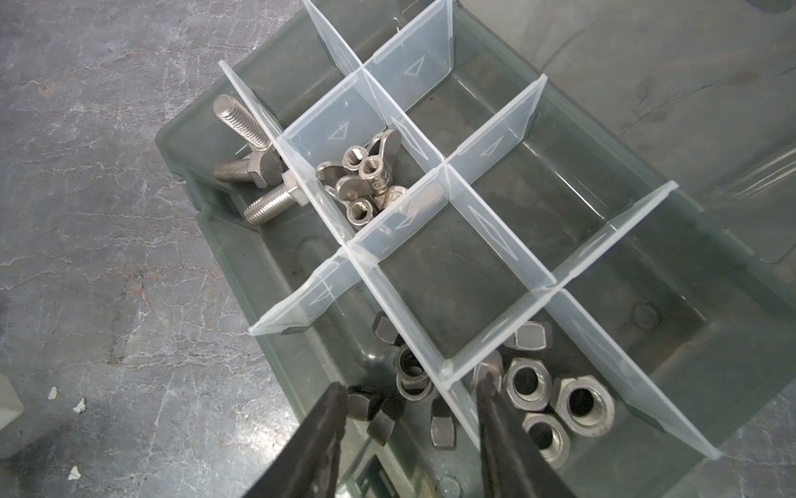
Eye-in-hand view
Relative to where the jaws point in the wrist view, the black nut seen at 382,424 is 5.4 cm down.
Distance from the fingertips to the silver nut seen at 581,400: 10.4 cm.
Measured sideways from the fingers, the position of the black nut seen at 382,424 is 1.1 cm to the left.
